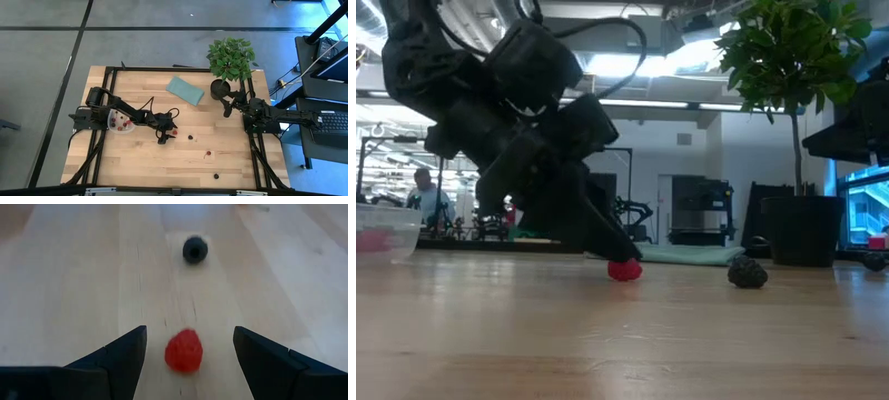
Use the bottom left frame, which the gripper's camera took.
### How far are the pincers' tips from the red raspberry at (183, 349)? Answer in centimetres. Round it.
Something like 1 centimeter.

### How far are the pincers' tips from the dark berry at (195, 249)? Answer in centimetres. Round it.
Something like 8 centimeters.

